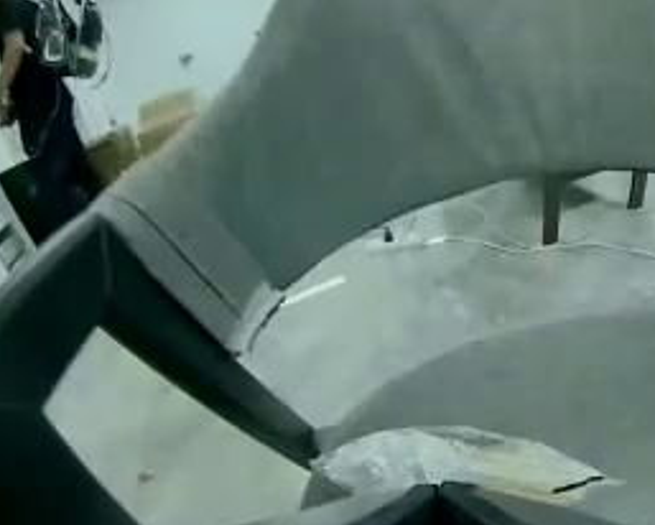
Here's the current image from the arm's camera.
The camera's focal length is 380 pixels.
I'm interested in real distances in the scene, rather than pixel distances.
- Q: distance between the spot at pixel (541,401) and the spot at pixel (403,36)? Reply in plain English.
- My estimate is 0.288 m.
- What is the distance between the spot at pixel (646,370) and the spot at pixel (612,64), measured point to point? Reply in plain English.
- approx 0.252 m
- Depth-wise, the spot at pixel (541,401) or the spot at pixel (584,284): which comes first? Reply in plain English.
- It looks like the spot at pixel (541,401) is nearer.
- The spot at pixel (612,64) or the spot at pixel (192,284): which one is nearer the camera? Reply in plain English.
- The spot at pixel (192,284), I think.
- Need to know how much deeper the spot at pixel (403,36) is than the spot at pixel (646,370). Reply in plain English.
- Approximately 0.070 m.
- Depth estimate for the spot at pixel (215,105), please. Reply in plain English.
- Roughly 0.232 m.
